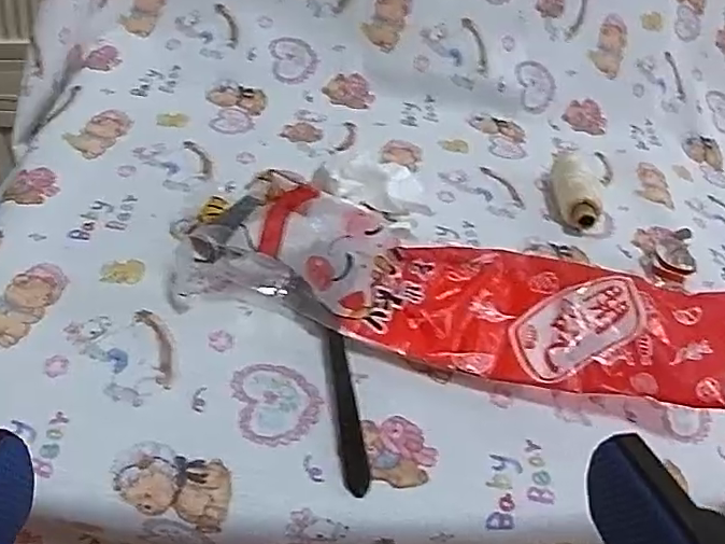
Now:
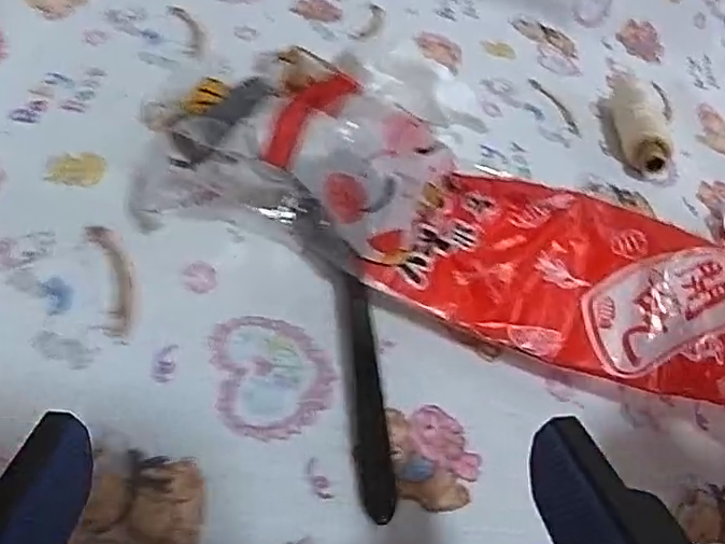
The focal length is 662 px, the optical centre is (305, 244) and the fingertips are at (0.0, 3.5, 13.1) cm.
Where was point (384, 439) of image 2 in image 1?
[359, 440]
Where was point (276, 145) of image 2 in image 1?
[266, 240]
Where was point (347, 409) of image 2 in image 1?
[332, 422]
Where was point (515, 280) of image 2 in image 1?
[454, 320]
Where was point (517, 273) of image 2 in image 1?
[455, 314]
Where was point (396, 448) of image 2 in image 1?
[370, 446]
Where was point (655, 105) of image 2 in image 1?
[591, 171]
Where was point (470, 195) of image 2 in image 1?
[415, 262]
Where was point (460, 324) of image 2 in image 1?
[415, 357]
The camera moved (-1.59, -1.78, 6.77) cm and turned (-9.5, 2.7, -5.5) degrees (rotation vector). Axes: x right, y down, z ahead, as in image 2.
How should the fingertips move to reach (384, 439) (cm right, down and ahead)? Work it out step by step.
Match in image 1: (359, 440)
Lens distortion: small
Corrected for the turn = (359, 440) rotated by (9.5, -2.7, 5.5) degrees = (313, 328)
Disparity in y = 328 - 439 = -111 px
Pixels from centre = 328 - 244 = 84 px
Depth = (focal length * move down - pixels from centre * move ahead) / disparity = (662 * (-1.78) - 84 * 6.77) / (-111) = (-1178.36 - 568.68) / (-111) = -1747.04 / (-111) = 15.7 cm
Right of the camera: about 2.0 cm
Down from the camera: about 4.8 cm
From the fingertips = (right, down, depth) - fingertips = (2.0, 4.8, 15.7) - (0.0, 3.5, 13.1) = (2.0, 1.3, 2.6) cm
Between the fingers? no
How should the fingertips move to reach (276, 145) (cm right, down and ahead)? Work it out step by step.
Match in image 1: (266, 240)
Lens distortion: small
Corrected for the turn = (266, 240) rotated by (9.5, -2.7, 5.5) degrees = (240, 124)
Disparity in x = 240 - 276 = -36 px
Pixels from centre = 240 - 305 = -65 px
Depth = (focal length * move right - pixels from centre * move ahead) / disparity = (662 * (-1.59) - (-65) * 6.77) / (-36) = (-1052.58 - (-440.05)) / (-36) = -612.53 / (-36) = 17.0 cm
Right of the camera = (x - centre x) * depth / focal length = (276 - 305) * 17.0 / 662 = -0.7 cm
Down from the camera = (y - centre y) * depth / focal length = (145 - 244) * 17.0 / 662 = -2.5 cm
From the fingertips = (right, down, depth) - fingertips = (-0.7, -2.5, 17.0) - (0.0, 3.5, 13.1) = (-0.7, -6.0, 3.9) cm
Between the fingers? no
